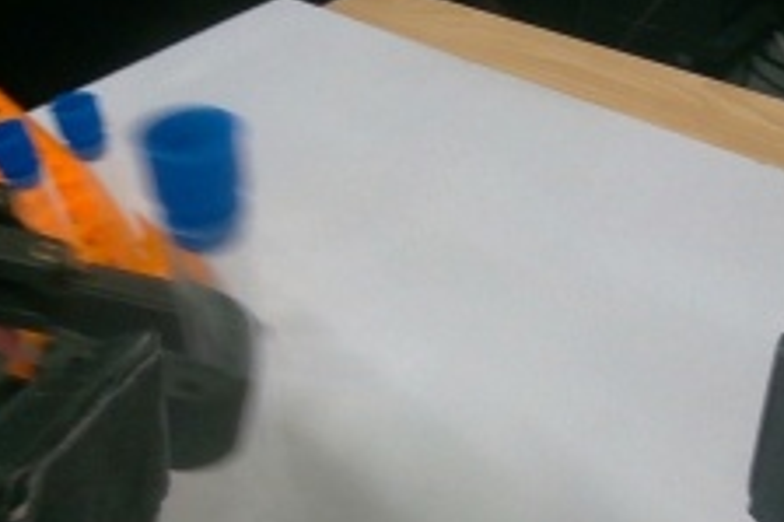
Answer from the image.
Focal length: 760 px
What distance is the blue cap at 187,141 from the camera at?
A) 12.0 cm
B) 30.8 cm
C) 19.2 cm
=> A
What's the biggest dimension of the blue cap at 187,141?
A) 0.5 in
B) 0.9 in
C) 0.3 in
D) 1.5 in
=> B
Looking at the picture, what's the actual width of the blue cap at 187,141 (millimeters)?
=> 14 mm
